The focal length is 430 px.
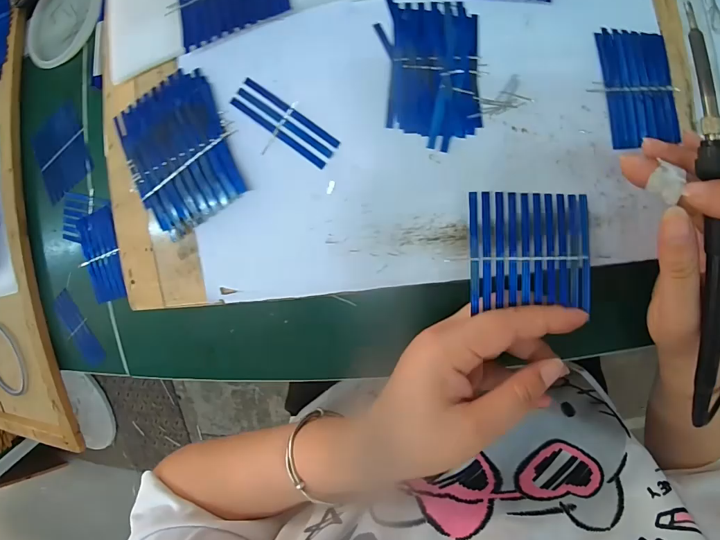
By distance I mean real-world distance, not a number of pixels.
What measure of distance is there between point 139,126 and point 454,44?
0.196 metres

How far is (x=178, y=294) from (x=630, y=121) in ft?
0.961

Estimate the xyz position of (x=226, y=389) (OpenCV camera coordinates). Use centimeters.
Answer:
(-38.9, 34.8, 117.2)

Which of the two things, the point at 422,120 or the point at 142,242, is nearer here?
the point at 422,120

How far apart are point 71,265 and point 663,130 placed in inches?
17.17

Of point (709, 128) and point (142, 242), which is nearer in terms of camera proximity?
point (709, 128)

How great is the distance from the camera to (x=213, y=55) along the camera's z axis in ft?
0.727

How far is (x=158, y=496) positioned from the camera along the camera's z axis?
254 millimetres

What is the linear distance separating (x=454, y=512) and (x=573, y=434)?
103 mm

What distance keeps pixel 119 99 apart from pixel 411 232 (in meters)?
0.211

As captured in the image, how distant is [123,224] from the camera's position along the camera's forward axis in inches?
10.08

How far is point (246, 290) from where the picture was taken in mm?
249

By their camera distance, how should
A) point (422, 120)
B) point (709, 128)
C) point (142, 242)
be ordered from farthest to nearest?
point (142, 242) > point (422, 120) > point (709, 128)

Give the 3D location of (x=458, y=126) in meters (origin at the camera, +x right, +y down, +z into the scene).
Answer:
(0.051, -0.075, 0.211)

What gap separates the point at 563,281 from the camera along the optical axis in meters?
0.209

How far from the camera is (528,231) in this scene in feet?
0.691

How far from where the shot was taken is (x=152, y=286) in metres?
0.260

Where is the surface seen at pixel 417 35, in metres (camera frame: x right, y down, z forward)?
(0.030, -0.125, 0.202)

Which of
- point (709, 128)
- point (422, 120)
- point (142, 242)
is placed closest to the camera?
point (709, 128)

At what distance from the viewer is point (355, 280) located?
0.779 ft

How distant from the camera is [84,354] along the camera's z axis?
1.038 feet

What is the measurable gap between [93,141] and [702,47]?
1.290ft
